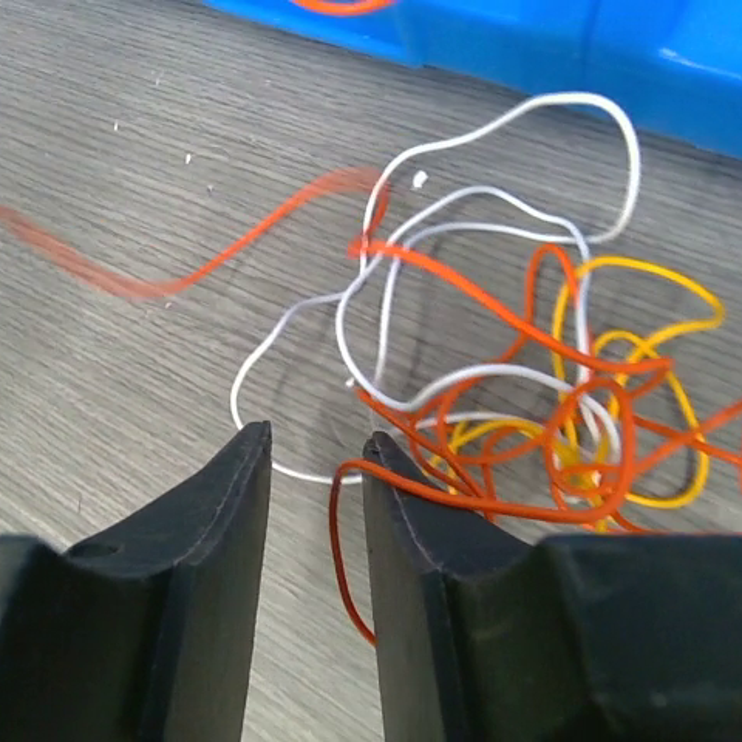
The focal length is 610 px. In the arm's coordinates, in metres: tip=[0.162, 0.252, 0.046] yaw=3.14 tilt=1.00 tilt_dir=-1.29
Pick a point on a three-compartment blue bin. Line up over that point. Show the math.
Three-compartment blue bin: pixel (710, 73)
Spot straight below the gripper: (357, 438)
Error right in the picture: about 0.083 m
Error up in the picture: about 0.066 m
Picture right, in the arm's axes = (cos(yaw), sin(yaw)) = (cos(3.14), sin(3.14)) = (-1.000, 0.002)
Picture up, in the arm's axes = (-sin(yaw), cos(yaw)) = (-0.002, -1.000)
Move = error right * picture right + error up * picture up = 0.083 * (-1.000, 0.002) + 0.066 * (-0.002, -1.000) = (-0.083, -0.066) m
Target = tip + move = (0.162, 0.252) + (-0.083, -0.066) = (0.079, 0.186) m
Length of the move = sqrt((-0.083)^2 + (-0.066)^2) = 0.106 m
Already lined up (within 0.02 m)? 0.106 >= 0.02, so no
